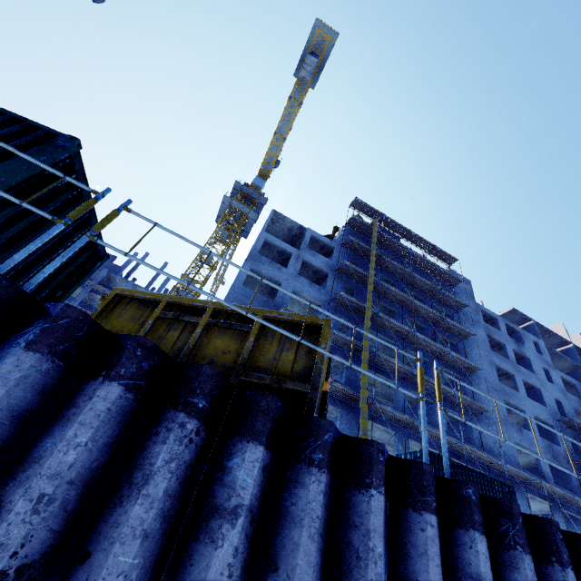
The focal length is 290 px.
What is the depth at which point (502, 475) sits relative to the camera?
2355 centimetres

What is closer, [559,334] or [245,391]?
[245,391]

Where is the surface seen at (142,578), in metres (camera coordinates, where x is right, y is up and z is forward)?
(-0.75, -1.47, 1.48)

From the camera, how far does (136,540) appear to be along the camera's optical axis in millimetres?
1481

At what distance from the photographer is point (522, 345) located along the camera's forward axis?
36.3 metres

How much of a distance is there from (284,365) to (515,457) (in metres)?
32.1

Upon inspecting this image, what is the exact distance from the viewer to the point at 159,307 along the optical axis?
14.7 feet

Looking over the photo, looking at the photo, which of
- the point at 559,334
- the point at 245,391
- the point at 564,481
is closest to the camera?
the point at 245,391

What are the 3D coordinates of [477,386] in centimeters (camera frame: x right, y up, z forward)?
(1827, -933, 2831)

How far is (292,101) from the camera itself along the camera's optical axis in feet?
141

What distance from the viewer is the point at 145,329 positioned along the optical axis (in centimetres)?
420

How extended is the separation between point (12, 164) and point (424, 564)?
5.61 meters

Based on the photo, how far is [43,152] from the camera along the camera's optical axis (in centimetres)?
371

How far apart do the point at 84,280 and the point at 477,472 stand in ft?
67.1

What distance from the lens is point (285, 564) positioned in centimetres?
173

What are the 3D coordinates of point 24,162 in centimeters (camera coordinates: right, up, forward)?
(-322, 156, 352)

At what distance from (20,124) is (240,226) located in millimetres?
41734

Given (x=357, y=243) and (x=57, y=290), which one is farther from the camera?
(x=357, y=243)

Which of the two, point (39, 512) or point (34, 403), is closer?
point (39, 512)

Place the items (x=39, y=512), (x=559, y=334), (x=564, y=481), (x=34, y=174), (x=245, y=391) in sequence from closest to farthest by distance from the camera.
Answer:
(x=39, y=512) < (x=245, y=391) < (x=34, y=174) < (x=564, y=481) < (x=559, y=334)

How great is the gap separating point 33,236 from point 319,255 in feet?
84.3

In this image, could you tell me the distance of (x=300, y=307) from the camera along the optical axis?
27125 millimetres

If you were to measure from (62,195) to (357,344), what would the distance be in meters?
21.0
